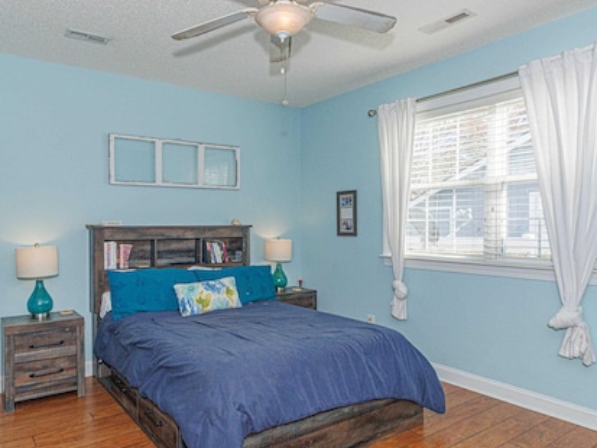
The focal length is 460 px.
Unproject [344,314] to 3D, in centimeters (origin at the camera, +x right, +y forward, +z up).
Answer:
(47, 493, -95)

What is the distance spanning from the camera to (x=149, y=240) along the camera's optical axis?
418 centimetres

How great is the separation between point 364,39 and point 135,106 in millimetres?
2151

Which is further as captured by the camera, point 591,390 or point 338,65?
point 338,65

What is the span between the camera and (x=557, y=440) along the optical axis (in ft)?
9.85

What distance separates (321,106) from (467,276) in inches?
96.3

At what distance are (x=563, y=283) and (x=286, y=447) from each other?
7.00 feet

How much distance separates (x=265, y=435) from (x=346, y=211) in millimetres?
2938

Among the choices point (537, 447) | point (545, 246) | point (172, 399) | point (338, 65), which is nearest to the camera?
point (172, 399)

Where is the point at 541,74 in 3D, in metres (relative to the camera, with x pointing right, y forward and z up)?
(1.64, 3.41, 1.02)

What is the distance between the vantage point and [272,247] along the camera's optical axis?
16.1 ft

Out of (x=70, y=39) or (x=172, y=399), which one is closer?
(x=172, y=399)

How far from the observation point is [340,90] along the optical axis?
16.0 ft

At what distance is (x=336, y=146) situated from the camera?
505 centimetres

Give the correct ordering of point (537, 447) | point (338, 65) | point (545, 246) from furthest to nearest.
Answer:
1. point (338, 65)
2. point (545, 246)
3. point (537, 447)

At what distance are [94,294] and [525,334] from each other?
3.44m

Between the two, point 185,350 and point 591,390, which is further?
point 591,390

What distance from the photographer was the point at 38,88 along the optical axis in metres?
3.73

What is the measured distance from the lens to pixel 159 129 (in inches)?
174

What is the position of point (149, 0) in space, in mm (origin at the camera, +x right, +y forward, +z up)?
(-928, 2839, 1379)

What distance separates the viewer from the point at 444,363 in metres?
4.10

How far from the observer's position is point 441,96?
4.08 metres

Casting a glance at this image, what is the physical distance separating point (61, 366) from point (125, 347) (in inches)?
27.3
